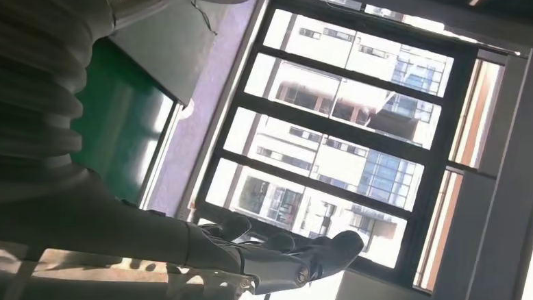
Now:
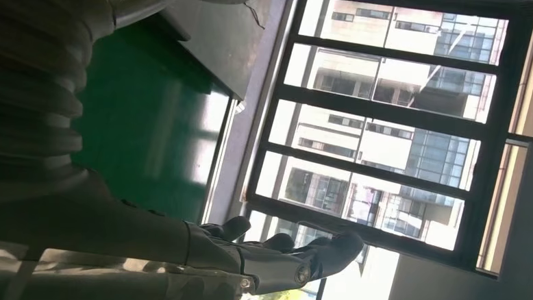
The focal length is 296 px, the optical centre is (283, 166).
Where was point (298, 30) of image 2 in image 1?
[263, 40]
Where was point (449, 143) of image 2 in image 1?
[399, 164]
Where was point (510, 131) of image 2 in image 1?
[450, 159]
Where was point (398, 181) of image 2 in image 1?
[349, 197]
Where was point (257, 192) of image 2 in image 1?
[207, 200]
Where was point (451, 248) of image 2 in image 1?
[392, 265]
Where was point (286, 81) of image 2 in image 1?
[247, 90]
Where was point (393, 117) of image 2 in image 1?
[348, 135]
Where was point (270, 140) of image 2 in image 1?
[225, 147]
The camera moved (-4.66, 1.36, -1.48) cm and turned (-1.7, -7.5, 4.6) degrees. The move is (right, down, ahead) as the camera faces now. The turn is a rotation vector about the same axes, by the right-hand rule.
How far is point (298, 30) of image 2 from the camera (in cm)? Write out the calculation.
Same point in image 1: (263, 40)
Lens distortion: small
Corrected for the turn = (263, 40) rotated by (1.7, 7.5, -4.6) degrees = (291, 30)
Disparity in x = 291 - 298 = -7 px, too small to triangulate
Depth by eye ≈ 225.7 cm
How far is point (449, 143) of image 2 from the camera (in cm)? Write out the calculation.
Same point in image 1: (399, 164)
Lens distortion: small
Corrected for the turn = (399, 164) rotated by (1.7, 7.5, -4.6) degrees = (446, 143)
Disparity in x = 446 - 449 = -3 px, too small to triangulate
Depth by eye ≈ 189.0 cm
